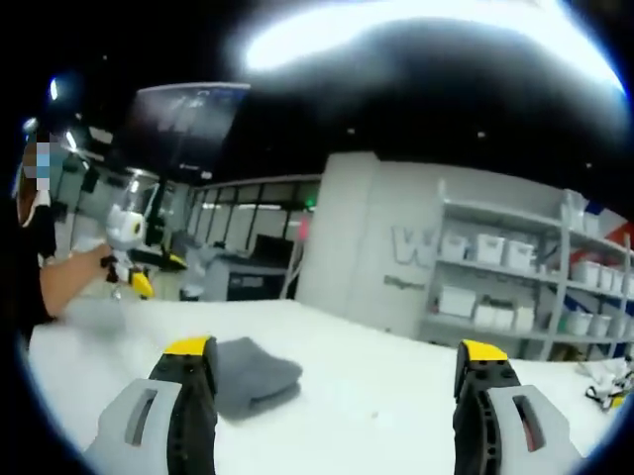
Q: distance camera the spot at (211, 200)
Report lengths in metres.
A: about 5.19 m
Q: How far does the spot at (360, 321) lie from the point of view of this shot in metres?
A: about 2.59 m
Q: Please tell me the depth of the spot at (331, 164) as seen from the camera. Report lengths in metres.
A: about 2.93 m
